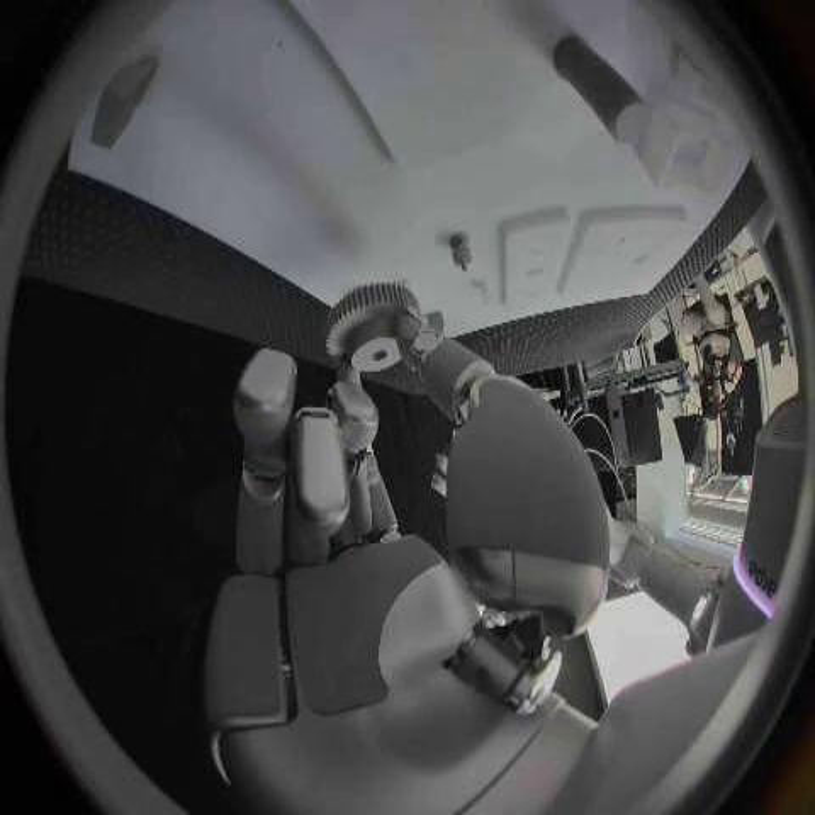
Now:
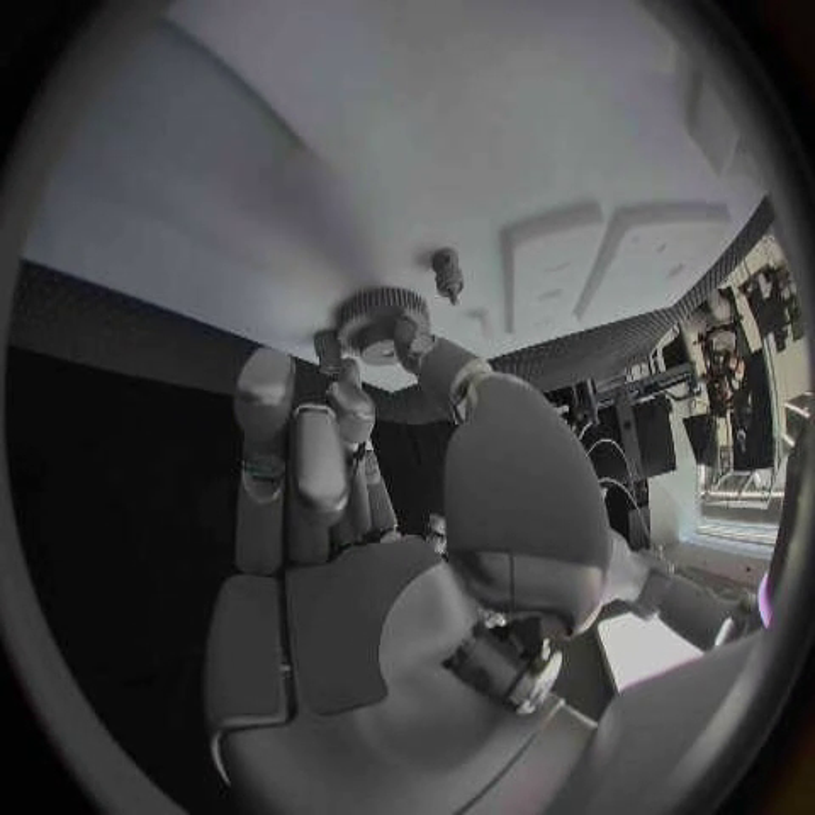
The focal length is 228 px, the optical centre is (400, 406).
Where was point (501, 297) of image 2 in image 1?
[497, 272]
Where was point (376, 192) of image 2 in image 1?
[420, 193]
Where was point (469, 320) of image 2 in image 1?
[472, 288]
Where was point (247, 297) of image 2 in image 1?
[310, 253]
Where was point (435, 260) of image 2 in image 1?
[452, 241]
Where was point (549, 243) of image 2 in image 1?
[531, 234]
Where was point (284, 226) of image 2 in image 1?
[356, 205]
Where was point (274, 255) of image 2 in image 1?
[342, 223]
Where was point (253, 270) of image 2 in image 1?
[323, 232]
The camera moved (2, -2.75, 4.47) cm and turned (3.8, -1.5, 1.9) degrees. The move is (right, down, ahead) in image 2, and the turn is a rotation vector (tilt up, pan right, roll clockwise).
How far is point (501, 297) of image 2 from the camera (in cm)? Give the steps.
Same point in image 1: (497, 272)
Lens distortion: too large to triangulate
Estimated depth ≈ 13.9 cm
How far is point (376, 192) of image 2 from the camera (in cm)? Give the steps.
Same point in image 1: (420, 193)
Lens distortion: too large to triangulate
Estimated depth ≈ 6.8 cm
